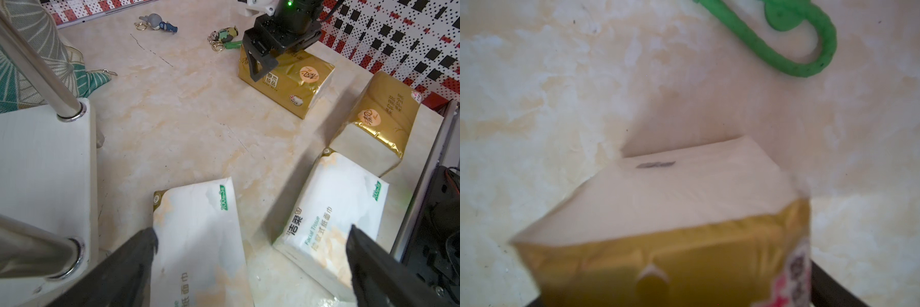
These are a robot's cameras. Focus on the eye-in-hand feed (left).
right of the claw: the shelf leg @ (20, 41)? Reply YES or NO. NO
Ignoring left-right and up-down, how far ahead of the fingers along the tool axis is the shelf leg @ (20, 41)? 123 millimeters
